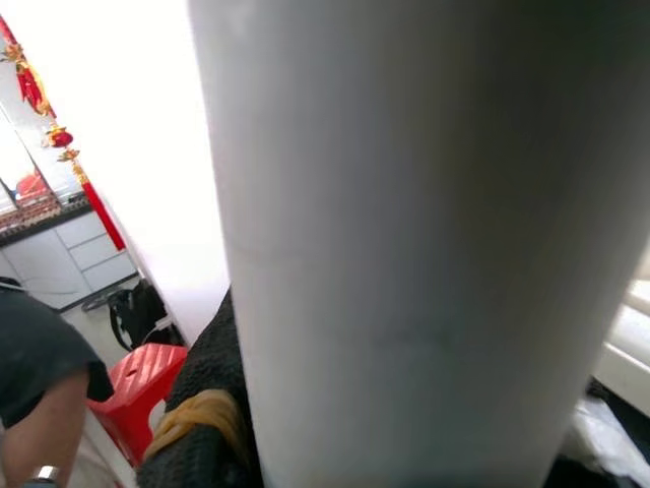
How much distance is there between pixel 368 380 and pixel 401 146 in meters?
0.032

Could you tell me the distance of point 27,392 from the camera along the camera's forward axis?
1.948ft

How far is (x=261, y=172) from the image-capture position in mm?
46

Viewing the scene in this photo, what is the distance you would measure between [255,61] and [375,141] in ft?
0.050

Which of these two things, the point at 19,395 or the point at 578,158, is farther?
the point at 19,395

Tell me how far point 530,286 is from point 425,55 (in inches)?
1.08

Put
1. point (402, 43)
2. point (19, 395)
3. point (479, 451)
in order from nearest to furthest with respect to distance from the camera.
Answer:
point (402, 43) < point (479, 451) < point (19, 395)

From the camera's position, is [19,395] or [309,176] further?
[19,395]

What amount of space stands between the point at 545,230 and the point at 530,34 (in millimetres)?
20

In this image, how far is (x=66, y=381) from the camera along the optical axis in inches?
24.20

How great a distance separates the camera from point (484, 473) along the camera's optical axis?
0.070 metres

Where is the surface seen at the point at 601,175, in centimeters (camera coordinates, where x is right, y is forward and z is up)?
(2.9, 4.3, 0.7)

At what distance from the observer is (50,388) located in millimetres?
599

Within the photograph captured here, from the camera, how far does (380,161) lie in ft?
0.139

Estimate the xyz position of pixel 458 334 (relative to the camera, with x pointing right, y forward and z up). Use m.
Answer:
(0.015, 0.048, -0.011)

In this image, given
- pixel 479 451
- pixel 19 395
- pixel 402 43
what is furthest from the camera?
pixel 19 395

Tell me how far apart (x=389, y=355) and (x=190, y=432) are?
2.9 cm

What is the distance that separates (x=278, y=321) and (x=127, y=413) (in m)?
0.961

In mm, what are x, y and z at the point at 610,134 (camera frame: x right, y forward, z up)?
(29, 42, 11)

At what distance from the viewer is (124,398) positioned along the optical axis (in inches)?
34.34

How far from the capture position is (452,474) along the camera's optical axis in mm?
70

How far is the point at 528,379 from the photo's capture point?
5.3 centimetres
